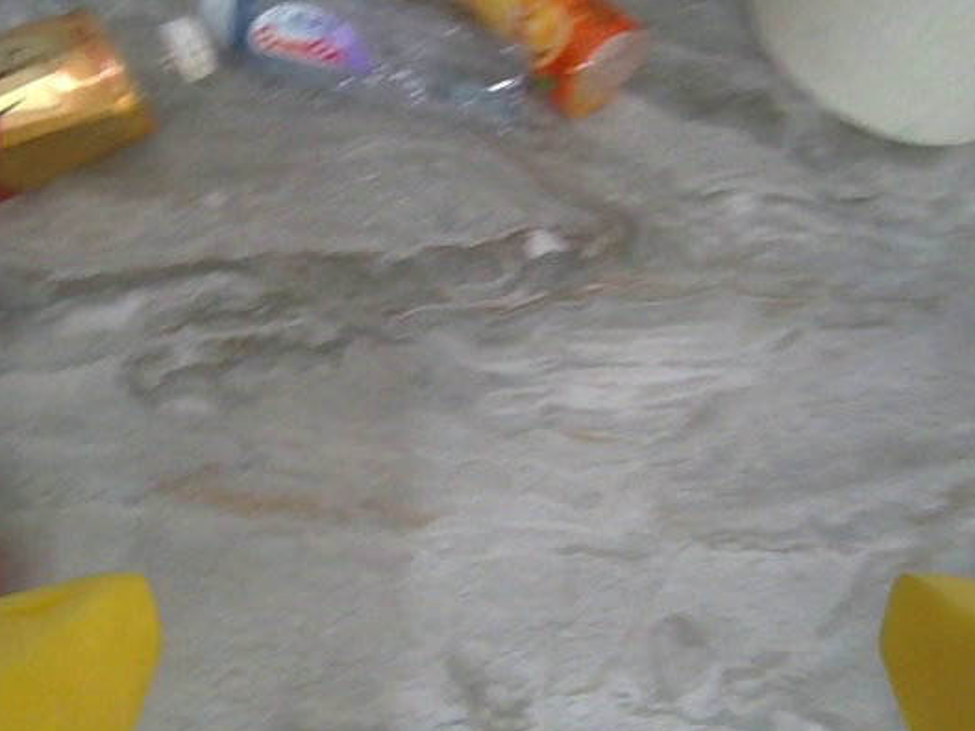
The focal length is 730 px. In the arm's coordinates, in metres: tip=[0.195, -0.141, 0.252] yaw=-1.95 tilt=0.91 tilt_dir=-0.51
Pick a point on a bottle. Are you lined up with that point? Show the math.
Bottle: at (583, 45)
Going straight down, the gripper lands at: (423, 671)
Offset right in the picture ≈ 0.068 m
Offset up in the picture ≈ 0.312 m
Picture right, in the arm's axes = (cos(yaw), sin(yaw)) = (cos(-1.95), sin(-1.95)) = (-0.370, -0.929)
Picture up, in the arm's axes = (-sin(yaw), cos(yaw)) = (0.929, -0.370)
Move = offset right · picture right + offset up · picture up = 0.068 · (-0.370, -0.929) + 0.312 · (0.929, -0.370) = (0.265, -0.179) m
Goal = tip + move = (0.195, -0.141) + (0.265, -0.179) = (0.460, -0.320) m
Distance to move = √(0.265² + (-0.179)²) = 0.320 m
Lined up (within 0.02 m)? 0.320 ≥ 0.02, so no
